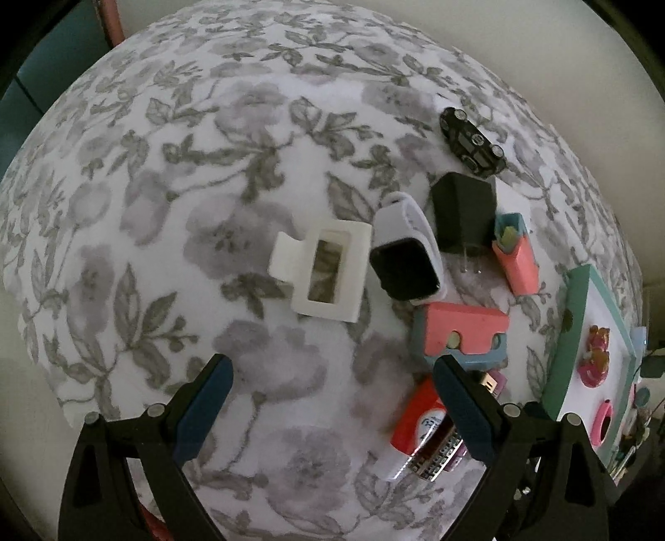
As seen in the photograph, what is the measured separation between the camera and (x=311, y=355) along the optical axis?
142mm

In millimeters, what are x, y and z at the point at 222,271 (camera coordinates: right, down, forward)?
(-65, -9, 143)

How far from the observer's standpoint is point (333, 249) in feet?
0.484

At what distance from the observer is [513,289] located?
6.33 inches

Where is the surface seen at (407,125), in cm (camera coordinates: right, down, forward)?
(6.6, -14.1, 18.4)

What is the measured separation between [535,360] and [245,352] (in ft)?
0.758

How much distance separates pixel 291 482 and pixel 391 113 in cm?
29.3

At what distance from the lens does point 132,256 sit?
0.135m

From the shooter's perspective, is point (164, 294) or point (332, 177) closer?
point (164, 294)

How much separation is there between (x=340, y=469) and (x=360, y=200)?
0.175 m

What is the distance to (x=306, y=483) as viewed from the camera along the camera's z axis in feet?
0.413

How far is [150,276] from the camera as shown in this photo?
0.443 ft

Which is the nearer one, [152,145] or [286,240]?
[286,240]

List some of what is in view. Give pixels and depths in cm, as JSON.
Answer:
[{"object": "black charger", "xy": [464, 219], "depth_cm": 14.2}, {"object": "smartwatch", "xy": [405, 261], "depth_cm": 12.4}, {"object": "black toy car", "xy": [471, 141], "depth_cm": 16.3}, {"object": "white hair clip", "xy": [322, 271], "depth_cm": 15.2}]

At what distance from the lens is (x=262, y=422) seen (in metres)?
0.131

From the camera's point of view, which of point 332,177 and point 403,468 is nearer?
point 403,468

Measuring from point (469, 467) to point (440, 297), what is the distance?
14.4 centimetres

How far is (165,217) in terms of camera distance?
0.468ft
